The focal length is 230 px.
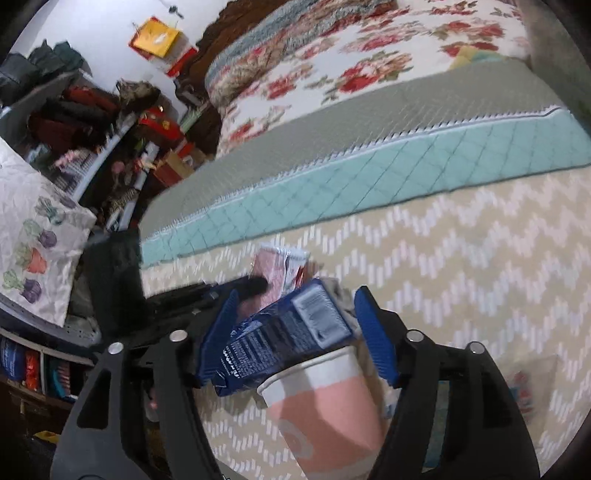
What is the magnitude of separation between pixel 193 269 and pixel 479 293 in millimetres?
335

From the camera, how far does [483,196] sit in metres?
0.135

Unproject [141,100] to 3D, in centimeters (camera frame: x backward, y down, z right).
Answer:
(-141.6, -122.9, -138.4)

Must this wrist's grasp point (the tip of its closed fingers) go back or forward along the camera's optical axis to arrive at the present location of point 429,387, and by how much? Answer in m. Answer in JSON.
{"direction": "back", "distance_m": 0.082}

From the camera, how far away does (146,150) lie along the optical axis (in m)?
1.637

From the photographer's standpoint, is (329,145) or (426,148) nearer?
(426,148)

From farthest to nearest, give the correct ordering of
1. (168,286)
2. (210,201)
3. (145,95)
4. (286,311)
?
(145,95) → (210,201) → (168,286) → (286,311)

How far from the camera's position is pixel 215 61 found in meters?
1.447

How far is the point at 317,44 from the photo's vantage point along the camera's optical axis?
0.830 meters

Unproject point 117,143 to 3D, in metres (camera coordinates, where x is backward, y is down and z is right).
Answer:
(-1.299, -0.758, -1.436)

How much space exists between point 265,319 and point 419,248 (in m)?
0.122

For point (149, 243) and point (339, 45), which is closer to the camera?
point (149, 243)

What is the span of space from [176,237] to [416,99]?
0.460m

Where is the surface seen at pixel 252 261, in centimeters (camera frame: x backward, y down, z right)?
(-24.5, 2.6, -4.7)

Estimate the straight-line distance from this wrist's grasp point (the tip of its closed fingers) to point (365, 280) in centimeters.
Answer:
6.5

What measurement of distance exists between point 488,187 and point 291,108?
1.828ft

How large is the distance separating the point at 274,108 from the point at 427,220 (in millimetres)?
641

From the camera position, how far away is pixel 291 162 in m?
0.298

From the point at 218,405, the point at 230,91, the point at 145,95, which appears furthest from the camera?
the point at 145,95

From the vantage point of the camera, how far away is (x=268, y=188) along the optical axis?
0.970ft

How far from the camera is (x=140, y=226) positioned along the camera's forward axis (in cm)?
66.8

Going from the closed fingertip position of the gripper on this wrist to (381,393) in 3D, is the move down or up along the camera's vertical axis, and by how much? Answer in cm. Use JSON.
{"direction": "down", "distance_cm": 6.8}

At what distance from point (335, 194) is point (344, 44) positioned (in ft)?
2.835

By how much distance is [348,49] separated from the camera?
0.599 metres

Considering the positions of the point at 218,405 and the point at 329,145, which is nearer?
the point at 218,405

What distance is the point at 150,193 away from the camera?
1.441 m

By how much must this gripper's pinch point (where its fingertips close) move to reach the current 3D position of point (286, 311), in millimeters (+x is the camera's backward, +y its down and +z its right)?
(-13, 11, -7)
